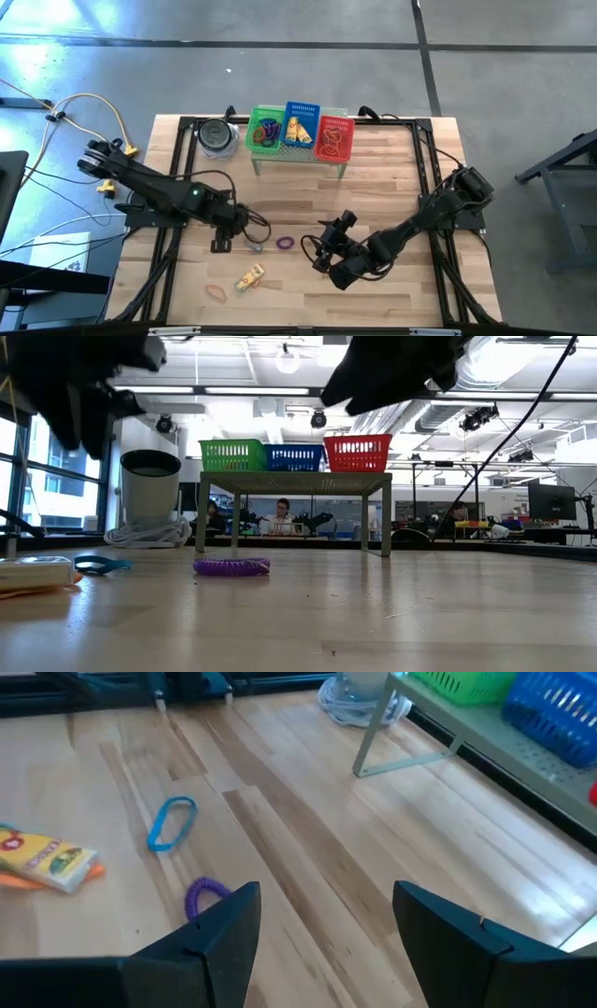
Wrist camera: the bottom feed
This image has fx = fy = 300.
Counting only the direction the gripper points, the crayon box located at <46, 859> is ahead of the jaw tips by 12.6 cm.
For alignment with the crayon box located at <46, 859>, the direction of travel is left.
